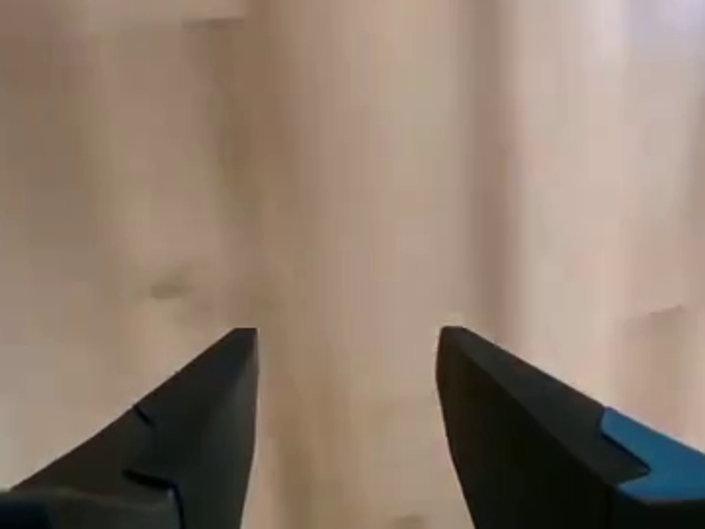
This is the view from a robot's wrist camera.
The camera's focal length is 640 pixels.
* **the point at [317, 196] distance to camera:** 0.198 meters.
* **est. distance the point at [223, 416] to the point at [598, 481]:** 0.040 meters.
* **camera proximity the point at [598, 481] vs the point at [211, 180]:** The point at [598, 481].
